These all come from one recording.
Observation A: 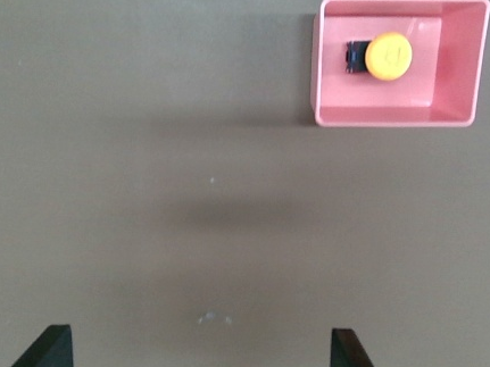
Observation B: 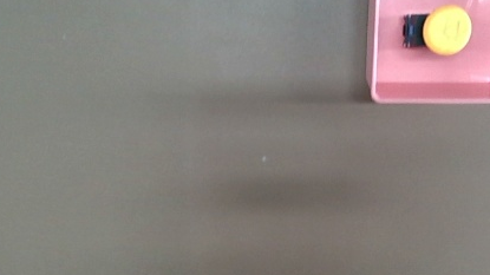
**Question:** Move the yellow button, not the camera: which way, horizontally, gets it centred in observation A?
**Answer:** left

